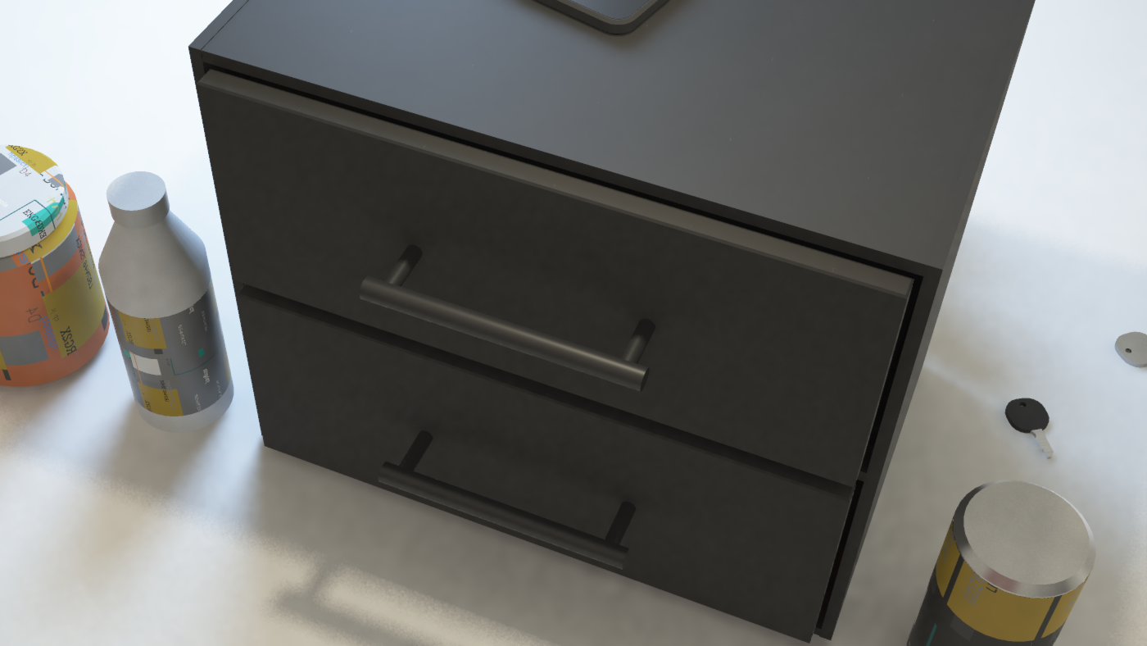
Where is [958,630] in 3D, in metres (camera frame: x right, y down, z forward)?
(0.185, 0.147, 0.727)

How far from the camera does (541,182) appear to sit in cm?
63.8

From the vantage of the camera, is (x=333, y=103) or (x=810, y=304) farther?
(x=333, y=103)

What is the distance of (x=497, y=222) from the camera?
0.661m

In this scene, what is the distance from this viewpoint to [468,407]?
765 millimetres

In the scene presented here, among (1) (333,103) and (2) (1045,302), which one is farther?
(2) (1045,302)

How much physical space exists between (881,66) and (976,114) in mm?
50

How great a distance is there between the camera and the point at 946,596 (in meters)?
0.725

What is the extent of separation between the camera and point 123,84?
1096 mm

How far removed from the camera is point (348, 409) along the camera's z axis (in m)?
0.808

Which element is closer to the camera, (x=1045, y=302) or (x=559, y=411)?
(x=559, y=411)

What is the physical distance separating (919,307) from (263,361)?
1.189 ft

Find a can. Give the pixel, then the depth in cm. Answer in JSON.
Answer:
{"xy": [1006, 570], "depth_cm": 69.1}

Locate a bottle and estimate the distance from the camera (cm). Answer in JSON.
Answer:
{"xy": [164, 308], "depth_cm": 80.7}

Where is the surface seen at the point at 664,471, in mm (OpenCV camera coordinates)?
(44, 72, 738)

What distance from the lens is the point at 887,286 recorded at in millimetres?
603

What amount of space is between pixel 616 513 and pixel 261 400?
209mm

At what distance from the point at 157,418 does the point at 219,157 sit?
22.9 cm

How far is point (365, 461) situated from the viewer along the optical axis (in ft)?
2.745
